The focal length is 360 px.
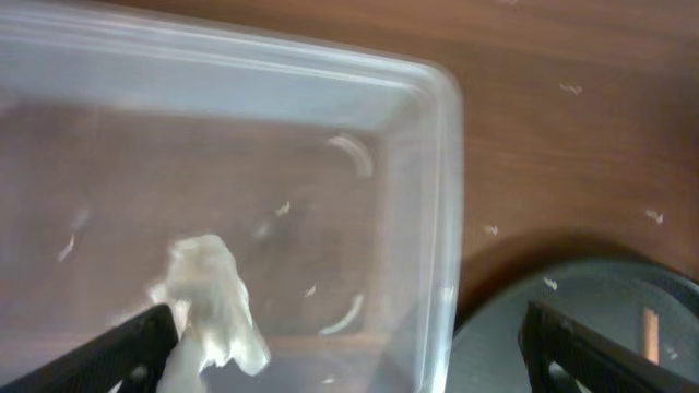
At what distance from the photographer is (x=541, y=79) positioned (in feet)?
1.027

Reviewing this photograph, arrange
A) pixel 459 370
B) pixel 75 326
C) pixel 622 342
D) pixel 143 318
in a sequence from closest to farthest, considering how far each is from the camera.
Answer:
pixel 143 318
pixel 75 326
pixel 459 370
pixel 622 342

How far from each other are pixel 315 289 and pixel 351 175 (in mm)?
91

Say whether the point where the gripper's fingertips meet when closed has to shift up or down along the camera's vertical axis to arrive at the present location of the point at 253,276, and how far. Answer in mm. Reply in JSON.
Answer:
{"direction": "down", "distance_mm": 24}

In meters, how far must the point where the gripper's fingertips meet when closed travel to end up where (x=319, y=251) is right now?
0.174

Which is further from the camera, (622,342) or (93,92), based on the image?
(622,342)

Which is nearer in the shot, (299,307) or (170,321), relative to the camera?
(170,321)

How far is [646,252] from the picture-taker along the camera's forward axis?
319mm

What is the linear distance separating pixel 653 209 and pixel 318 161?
12.30 inches

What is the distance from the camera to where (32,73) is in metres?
0.237

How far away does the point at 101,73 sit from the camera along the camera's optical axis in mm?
243

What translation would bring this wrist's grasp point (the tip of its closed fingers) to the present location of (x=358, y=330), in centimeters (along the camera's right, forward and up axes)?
(0.7, 17.3, -6.7)

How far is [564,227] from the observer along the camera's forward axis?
30.6cm

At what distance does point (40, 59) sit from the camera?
0.780 ft

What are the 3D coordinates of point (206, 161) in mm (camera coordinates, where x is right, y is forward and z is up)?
(-104, 257, 26)

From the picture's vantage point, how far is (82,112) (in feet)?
0.800

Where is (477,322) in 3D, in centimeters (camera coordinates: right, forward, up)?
(10.0, 27.9, -9.9)

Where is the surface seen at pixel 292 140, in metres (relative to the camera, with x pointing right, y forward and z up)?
(-0.044, 0.269, 0.043)

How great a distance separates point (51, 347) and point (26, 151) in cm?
13.2

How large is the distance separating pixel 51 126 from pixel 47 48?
0.052 meters

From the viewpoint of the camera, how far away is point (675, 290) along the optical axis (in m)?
0.307

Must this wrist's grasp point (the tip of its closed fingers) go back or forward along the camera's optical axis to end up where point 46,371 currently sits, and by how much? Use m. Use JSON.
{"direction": "back", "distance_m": 0.034}

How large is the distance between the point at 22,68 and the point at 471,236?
344 mm

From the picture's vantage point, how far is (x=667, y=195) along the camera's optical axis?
329 millimetres

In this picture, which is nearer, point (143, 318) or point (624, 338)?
point (143, 318)

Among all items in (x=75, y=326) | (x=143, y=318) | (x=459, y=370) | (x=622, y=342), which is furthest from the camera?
(x=622, y=342)

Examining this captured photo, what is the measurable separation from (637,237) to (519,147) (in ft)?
0.461
